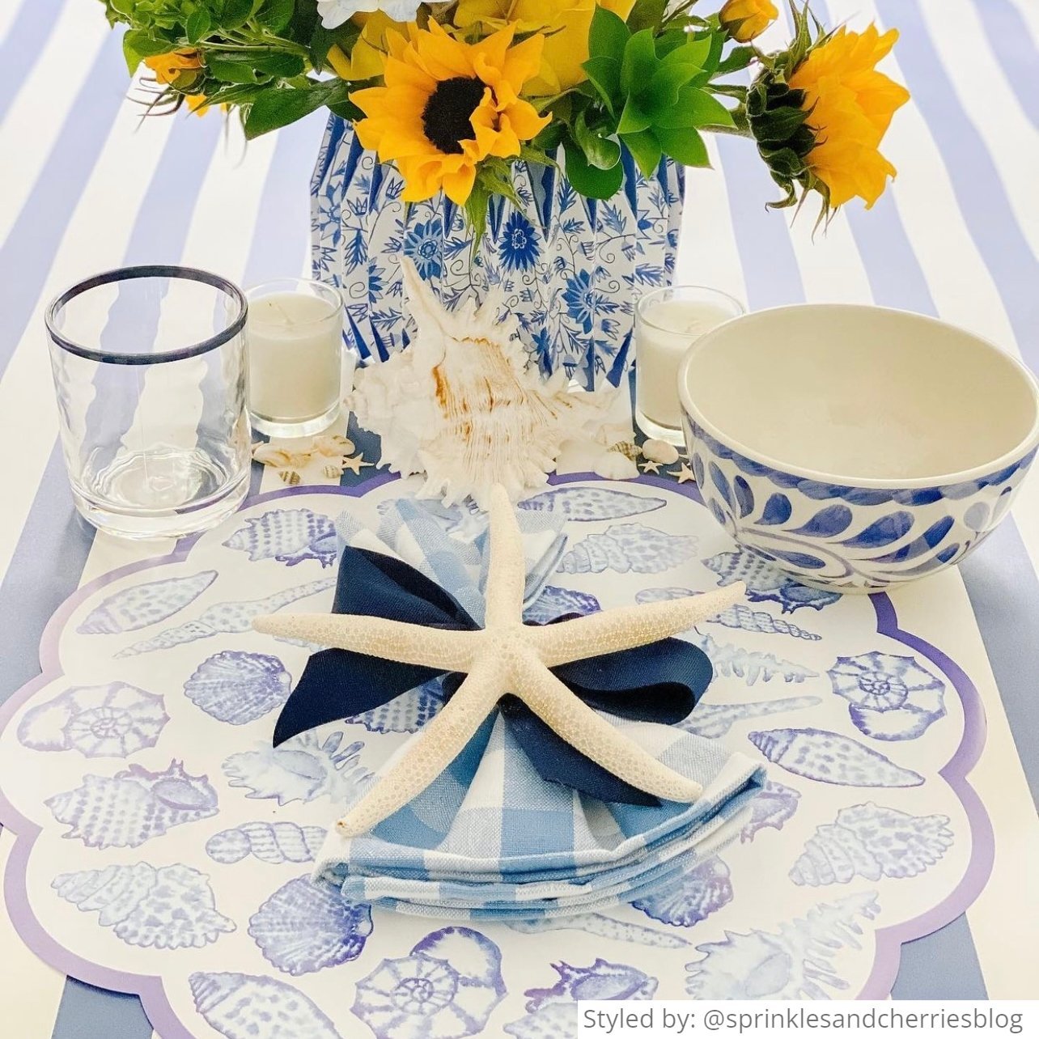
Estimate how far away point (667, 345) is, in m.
0.85
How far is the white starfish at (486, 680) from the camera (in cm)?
60.6
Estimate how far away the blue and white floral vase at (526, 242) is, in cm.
85.0
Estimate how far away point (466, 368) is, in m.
0.81
